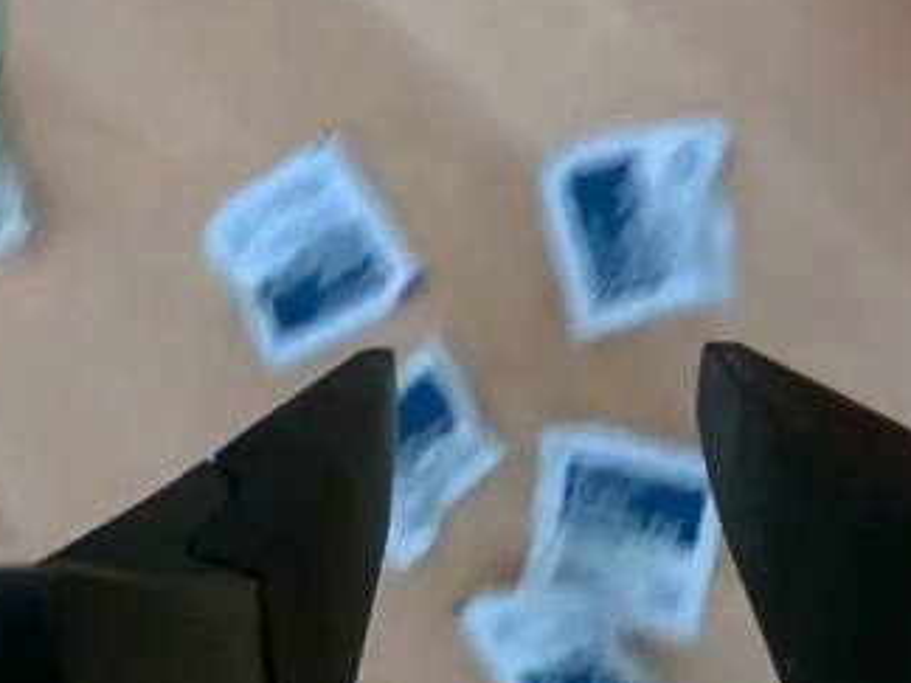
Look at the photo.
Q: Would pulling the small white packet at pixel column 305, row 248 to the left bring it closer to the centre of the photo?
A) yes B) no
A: B)
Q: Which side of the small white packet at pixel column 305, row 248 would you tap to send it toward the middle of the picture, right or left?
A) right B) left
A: B)
